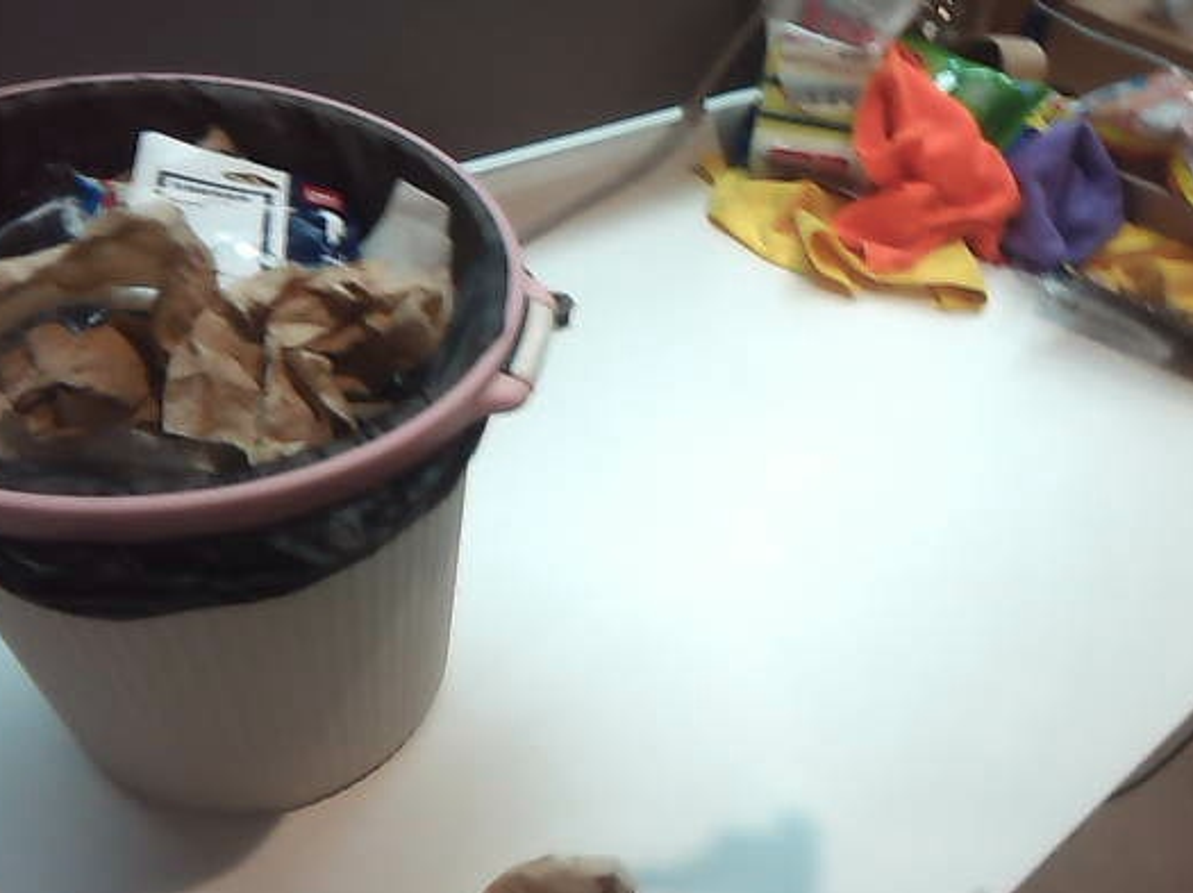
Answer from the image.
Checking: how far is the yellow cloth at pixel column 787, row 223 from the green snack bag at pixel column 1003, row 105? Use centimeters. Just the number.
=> 22.8
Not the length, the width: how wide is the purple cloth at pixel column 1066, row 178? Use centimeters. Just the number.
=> 8.8
